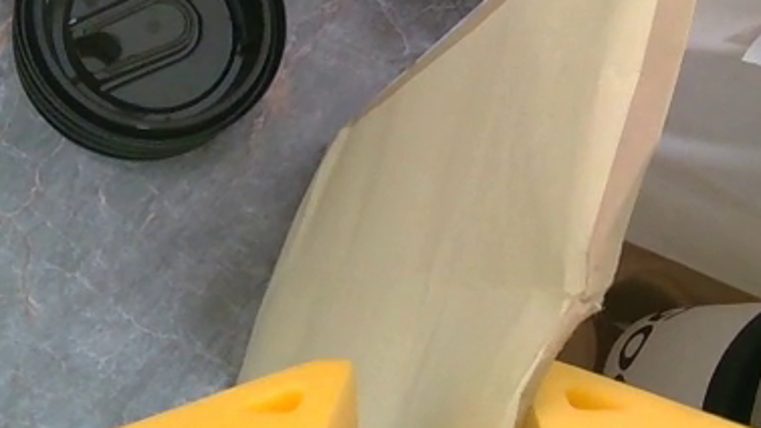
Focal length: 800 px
**Question:** Is the paper bag @ (x=493, y=180) less than 0.07 metres from the gripper's fingertips? Write 1 for yes and 0 for no.
**Answer:** 1

